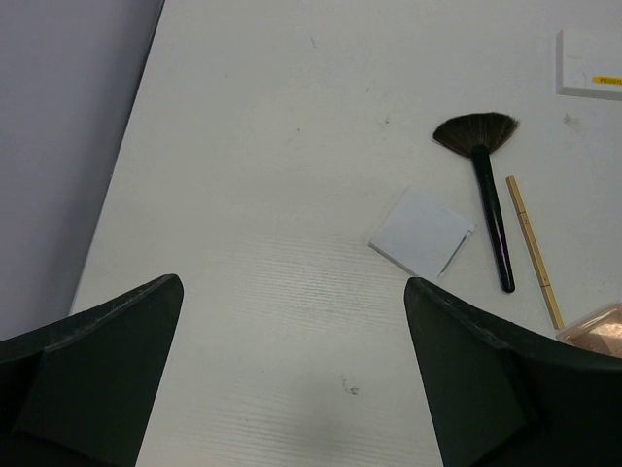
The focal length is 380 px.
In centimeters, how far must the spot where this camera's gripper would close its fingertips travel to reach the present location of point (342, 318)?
21.9

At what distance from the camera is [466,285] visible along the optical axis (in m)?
0.358

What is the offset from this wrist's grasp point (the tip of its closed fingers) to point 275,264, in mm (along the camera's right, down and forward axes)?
(-25, 7, 224)

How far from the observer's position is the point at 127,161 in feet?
1.350

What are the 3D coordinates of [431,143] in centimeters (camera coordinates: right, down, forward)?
(13.1, -10.1, 39.6)

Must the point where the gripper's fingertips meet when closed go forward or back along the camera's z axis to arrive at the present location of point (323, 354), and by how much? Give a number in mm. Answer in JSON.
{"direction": "forward", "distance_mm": 201}

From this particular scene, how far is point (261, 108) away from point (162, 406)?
0.317 meters

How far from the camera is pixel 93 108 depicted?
413mm

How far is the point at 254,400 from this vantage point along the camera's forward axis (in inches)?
13.52

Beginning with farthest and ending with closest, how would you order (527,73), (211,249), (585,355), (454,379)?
(527,73)
(211,249)
(454,379)
(585,355)

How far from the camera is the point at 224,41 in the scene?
44.3 cm

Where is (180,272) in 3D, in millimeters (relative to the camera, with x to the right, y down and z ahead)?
(-126, 33, 377)

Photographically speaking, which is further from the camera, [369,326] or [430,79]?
[430,79]

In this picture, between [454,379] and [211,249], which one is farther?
[211,249]

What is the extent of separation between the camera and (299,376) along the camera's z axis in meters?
0.346

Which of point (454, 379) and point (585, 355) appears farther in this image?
point (454, 379)

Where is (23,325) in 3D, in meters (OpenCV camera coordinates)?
(-0.271, 0.082, 0.359)

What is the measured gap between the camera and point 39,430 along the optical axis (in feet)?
0.237

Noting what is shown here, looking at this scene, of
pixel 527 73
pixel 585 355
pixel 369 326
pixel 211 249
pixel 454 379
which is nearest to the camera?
pixel 585 355

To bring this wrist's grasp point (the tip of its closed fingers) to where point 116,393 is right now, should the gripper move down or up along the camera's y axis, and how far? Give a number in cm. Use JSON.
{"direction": "down", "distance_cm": 2.4}

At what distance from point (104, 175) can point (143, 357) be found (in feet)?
1.227

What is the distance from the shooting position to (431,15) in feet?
1.431

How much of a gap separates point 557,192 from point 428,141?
0.137 meters

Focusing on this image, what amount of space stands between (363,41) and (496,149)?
0.630ft

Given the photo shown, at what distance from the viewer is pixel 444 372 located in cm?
10.7

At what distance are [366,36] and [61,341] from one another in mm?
453

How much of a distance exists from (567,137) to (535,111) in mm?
42
